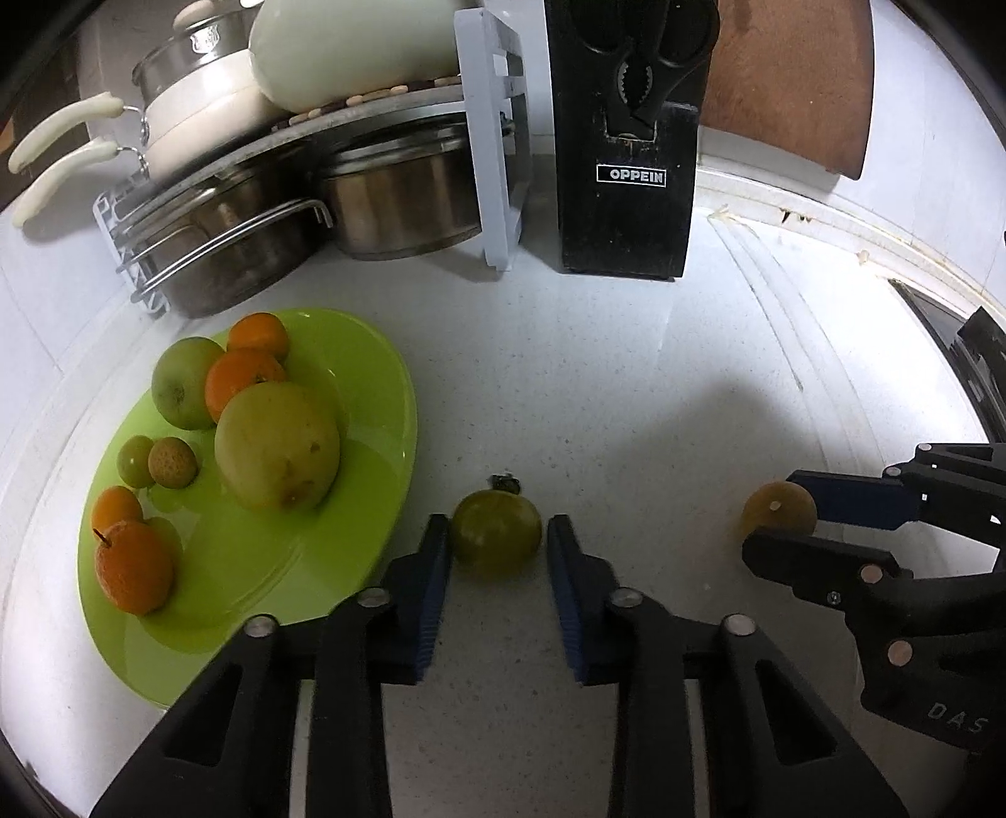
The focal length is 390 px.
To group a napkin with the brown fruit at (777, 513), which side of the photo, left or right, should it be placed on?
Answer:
right
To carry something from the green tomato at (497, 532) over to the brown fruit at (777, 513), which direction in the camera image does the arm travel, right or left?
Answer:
right
